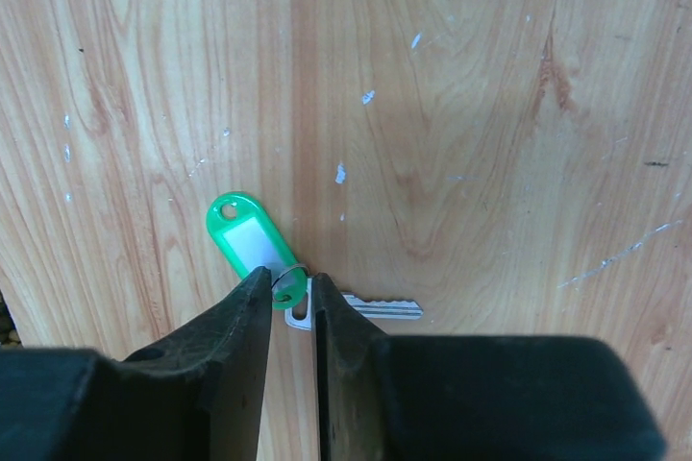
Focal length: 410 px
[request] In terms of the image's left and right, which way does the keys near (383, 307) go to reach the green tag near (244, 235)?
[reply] left
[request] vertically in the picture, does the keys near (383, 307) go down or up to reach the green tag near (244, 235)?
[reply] up
